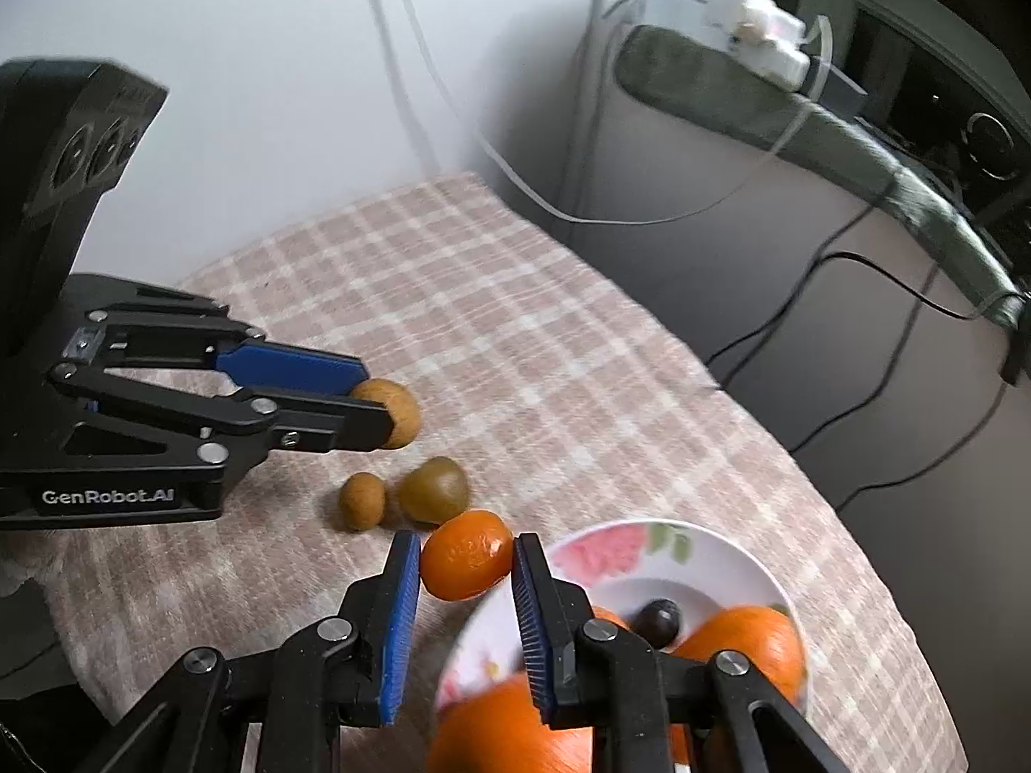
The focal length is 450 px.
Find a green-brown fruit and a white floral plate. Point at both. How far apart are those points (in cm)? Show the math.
Green-brown fruit: pixel (435, 493), depth: about 19.9 cm
White floral plate: pixel (628, 564), depth: about 18.4 cm
Offset in the image plane: about 9.2 cm
Depth offset = 19.9 - 18.4 = 1.5 cm
Straight-line distance = sqrt(offset in the image plane^2 + depth offset^2) = sqrt(9.2^2 + 1.5^2) = 9.3 cm
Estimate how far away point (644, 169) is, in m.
0.373
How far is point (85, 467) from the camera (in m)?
0.069
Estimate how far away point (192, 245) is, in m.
0.302
